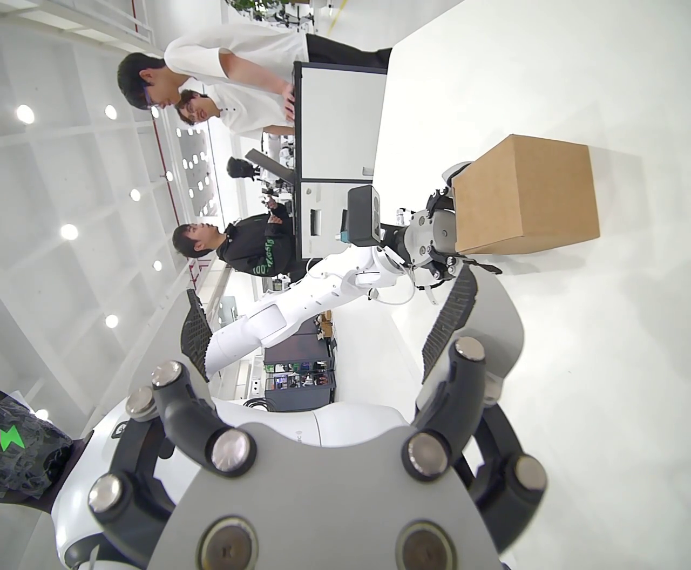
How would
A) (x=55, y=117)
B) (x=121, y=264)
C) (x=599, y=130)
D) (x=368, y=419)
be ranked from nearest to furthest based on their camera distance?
(x=599, y=130) < (x=368, y=419) < (x=55, y=117) < (x=121, y=264)

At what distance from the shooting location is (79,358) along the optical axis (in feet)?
14.25

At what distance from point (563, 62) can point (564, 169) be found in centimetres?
11.6

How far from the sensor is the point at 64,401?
4.08 metres

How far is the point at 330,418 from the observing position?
1.757 feet

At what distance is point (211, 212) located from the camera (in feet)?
23.21

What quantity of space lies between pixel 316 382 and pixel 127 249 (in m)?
4.80

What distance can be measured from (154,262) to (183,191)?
1.98 m

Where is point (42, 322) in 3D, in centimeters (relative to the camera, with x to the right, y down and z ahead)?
(-442.7, 67.7, 374.8)

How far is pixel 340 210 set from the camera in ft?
3.48

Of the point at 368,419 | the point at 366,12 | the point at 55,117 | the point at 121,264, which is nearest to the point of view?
the point at 368,419

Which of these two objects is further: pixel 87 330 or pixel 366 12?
pixel 87 330

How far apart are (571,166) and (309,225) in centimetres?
93.8

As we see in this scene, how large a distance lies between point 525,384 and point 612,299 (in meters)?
0.13

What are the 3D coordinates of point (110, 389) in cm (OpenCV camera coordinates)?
(-428.2, 216.3, 486.9)

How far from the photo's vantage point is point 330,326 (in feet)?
19.16

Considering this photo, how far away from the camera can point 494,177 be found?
0.21 m

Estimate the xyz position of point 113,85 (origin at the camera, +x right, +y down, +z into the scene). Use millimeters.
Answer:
(-4298, -3784, 4757)

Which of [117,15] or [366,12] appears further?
[117,15]

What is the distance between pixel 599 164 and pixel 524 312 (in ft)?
0.51

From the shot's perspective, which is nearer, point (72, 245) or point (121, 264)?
point (72, 245)

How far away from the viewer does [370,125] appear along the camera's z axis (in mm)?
930

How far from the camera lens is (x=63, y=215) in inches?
159.44
